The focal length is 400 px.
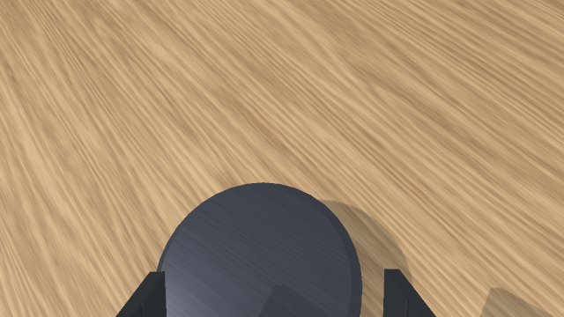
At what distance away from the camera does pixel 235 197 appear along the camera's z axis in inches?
6.83

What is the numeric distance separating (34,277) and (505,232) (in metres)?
0.234

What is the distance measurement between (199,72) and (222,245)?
0.422 ft

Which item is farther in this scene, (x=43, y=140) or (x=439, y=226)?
(x=43, y=140)

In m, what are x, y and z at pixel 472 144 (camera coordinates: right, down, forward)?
(0.096, -0.007, 0.204)

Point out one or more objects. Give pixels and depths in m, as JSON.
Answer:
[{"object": "can", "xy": [261, 257], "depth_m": 0.160}]

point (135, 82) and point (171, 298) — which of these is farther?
point (135, 82)

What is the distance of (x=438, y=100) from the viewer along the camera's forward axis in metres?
0.218

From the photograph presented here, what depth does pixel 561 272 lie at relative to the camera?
172mm

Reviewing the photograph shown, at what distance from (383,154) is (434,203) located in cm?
3.5

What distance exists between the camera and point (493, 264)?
178 mm

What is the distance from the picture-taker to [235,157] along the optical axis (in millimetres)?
223

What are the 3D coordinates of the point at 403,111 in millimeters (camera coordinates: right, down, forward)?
(66, -26, 218)

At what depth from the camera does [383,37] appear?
242mm

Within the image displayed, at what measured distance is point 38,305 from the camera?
204 mm

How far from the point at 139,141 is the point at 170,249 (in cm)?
9.3

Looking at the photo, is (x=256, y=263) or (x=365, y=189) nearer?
(x=256, y=263)

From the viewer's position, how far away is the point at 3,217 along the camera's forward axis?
230 millimetres
